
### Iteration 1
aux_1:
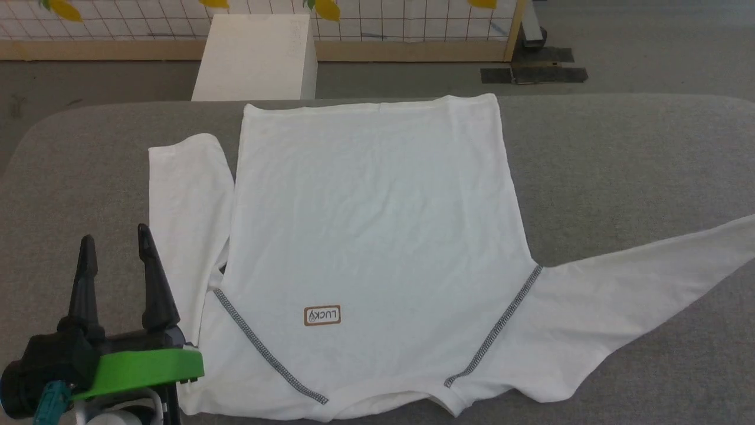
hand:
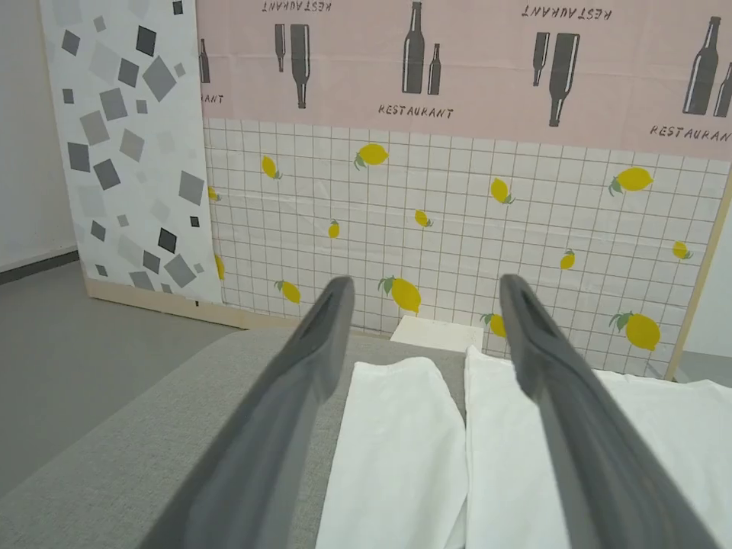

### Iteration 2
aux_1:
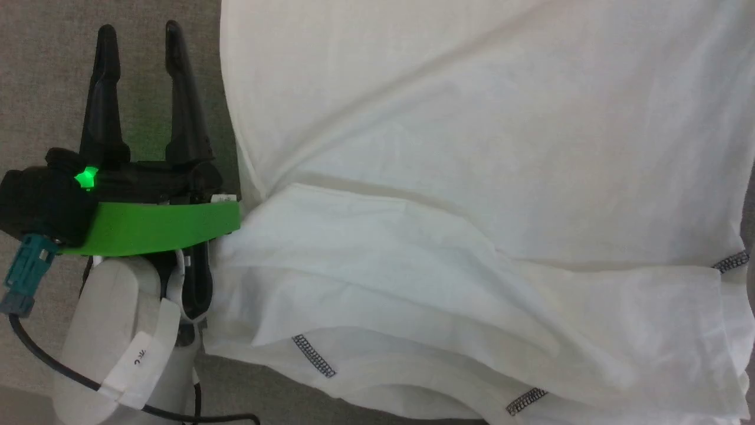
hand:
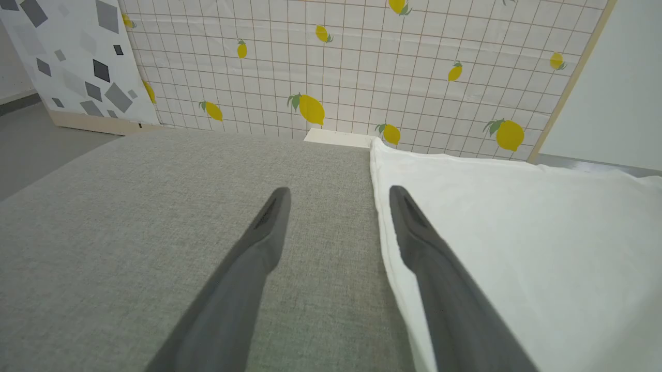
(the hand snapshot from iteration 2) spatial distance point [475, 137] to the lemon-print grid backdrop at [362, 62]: 0.404 m
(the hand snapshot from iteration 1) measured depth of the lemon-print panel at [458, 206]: 0.899 m
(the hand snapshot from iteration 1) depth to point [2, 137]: 1.441 m
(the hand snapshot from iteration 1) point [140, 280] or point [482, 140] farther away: Point [140, 280]
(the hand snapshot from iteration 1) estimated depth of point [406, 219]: 0.953 m
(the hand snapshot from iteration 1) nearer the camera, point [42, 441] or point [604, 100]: Point [604, 100]
